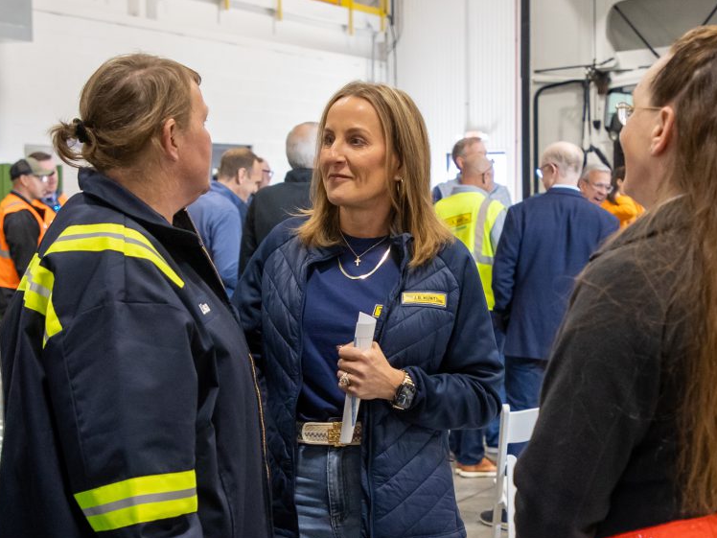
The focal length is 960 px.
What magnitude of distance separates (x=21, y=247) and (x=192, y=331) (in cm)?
535

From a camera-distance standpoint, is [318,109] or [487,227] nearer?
[487,227]

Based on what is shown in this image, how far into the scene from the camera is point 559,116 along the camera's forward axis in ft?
25.5

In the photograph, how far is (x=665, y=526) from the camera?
1.31m

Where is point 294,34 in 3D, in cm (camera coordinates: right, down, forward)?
(-93, -343, 1408)

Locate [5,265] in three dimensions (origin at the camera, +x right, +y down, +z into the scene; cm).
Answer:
(-241, -3, 671)

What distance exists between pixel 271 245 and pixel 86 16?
955 centimetres

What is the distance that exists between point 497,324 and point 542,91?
3.08 m

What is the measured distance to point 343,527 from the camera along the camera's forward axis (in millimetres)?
2019

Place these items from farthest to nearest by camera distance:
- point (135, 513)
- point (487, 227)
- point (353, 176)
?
point (487, 227)
point (353, 176)
point (135, 513)

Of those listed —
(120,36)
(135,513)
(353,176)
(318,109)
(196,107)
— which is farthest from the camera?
(318,109)

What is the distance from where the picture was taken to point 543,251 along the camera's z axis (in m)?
5.05

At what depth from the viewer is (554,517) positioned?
1316 mm

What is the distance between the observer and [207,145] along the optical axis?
183cm

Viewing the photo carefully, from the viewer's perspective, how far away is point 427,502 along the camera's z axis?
6.70 feet

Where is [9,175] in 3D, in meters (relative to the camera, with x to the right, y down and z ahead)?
(-2.58, -0.70, 7.24)

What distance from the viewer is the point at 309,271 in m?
2.16

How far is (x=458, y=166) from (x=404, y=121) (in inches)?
153

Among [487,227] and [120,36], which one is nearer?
[487,227]

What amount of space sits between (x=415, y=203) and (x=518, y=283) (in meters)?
3.09

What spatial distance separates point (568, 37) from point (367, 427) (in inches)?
251

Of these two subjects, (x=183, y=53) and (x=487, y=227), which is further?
(x=183, y=53)

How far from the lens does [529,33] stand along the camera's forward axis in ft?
25.4
